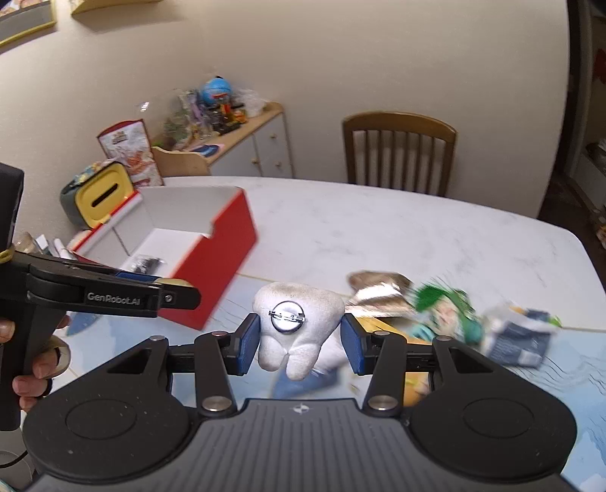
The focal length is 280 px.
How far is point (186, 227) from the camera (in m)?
0.558
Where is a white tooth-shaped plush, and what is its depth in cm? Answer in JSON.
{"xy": [297, 322], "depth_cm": 12.9}
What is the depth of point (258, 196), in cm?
63.5
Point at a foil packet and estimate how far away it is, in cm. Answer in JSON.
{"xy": [381, 290], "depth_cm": 34.2}
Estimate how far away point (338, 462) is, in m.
0.040
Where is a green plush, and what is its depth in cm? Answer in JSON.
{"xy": [447, 309], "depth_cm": 30.9}
